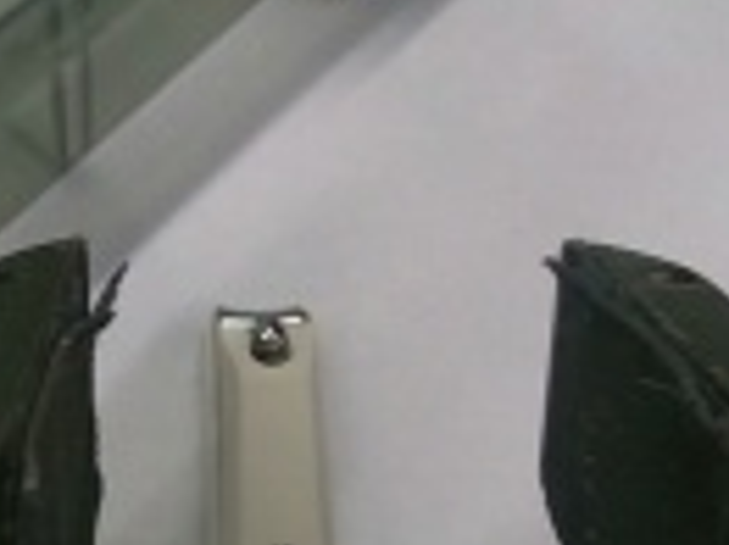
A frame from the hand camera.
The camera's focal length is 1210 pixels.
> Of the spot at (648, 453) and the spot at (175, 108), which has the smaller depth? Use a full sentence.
Between the spot at (648, 453) and the spot at (175, 108), the one closer to the camera is the spot at (648, 453).
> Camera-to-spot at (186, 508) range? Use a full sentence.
From the look of it, the spot at (186, 508) is 5.5 inches from the camera.
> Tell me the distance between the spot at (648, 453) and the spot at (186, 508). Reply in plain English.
Straight-line distance, the spot at (648, 453) to the spot at (186, 508): 2.7 inches.
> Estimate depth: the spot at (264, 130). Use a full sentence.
Along the camera's viewing axis, the spot at (264, 130) is 6.4 inches out.
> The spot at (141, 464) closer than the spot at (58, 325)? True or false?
false
